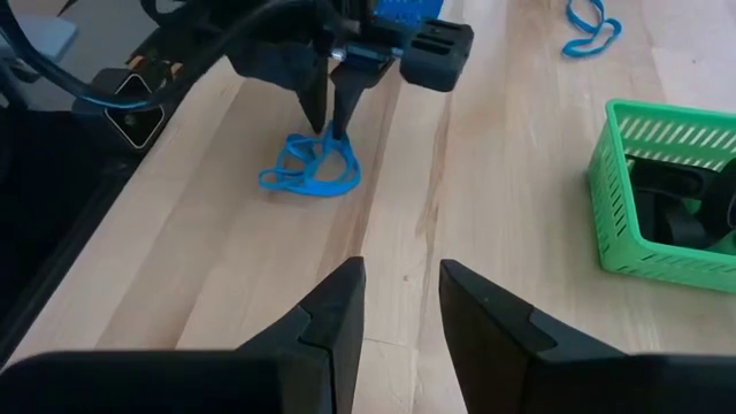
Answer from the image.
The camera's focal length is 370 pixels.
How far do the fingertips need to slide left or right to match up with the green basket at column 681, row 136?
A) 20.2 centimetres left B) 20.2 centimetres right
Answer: B
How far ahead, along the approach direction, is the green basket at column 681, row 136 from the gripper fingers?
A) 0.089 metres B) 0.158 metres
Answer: B
